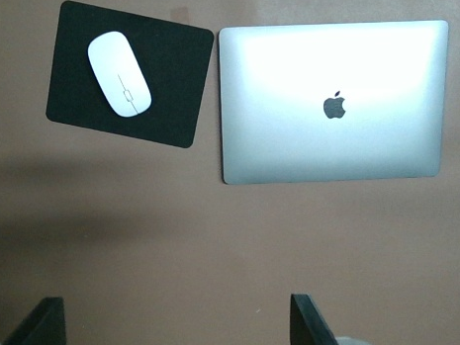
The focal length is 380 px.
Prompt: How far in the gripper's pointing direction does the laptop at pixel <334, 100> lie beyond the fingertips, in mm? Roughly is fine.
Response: 365 mm

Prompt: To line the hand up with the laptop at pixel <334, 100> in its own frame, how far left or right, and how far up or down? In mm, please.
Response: right 187 mm / up 111 mm

